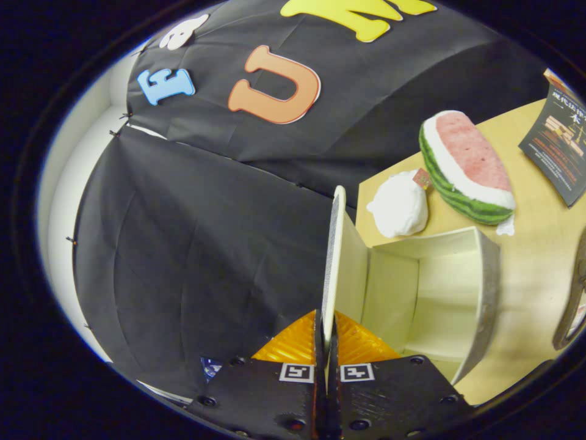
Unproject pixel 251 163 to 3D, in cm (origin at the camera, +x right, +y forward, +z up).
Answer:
(-20.6, 89.6, 30.6)

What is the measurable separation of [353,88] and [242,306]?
1.090 meters

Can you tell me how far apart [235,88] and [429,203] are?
759 millimetres

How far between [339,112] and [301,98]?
0.441 ft

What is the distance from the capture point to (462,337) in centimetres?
18.4

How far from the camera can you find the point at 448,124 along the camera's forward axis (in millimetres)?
254

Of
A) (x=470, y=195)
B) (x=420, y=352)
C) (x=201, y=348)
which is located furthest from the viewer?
(x=201, y=348)

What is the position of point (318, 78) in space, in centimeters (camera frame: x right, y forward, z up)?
(4.4, 42.8, 47.7)

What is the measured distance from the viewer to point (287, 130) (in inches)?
26.23

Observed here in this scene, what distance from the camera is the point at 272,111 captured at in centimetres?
60.0

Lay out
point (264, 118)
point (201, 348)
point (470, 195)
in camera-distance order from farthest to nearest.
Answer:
point (201, 348)
point (264, 118)
point (470, 195)

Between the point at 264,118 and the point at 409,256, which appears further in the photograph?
the point at 264,118

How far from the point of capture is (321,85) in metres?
0.448

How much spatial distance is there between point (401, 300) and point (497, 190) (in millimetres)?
292

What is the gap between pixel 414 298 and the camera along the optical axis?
327 mm

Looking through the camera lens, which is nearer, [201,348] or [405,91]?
[405,91]

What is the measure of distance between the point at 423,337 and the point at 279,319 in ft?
2.591

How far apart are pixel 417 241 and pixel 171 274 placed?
3.199ft

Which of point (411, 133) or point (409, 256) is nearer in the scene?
point (409, 256)

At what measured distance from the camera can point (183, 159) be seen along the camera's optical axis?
32.16 inches

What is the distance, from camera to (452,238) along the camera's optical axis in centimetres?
20.2

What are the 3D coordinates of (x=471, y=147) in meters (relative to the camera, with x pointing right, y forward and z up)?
(0.295, 0.208, 0.151)

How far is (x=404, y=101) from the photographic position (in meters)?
0.390
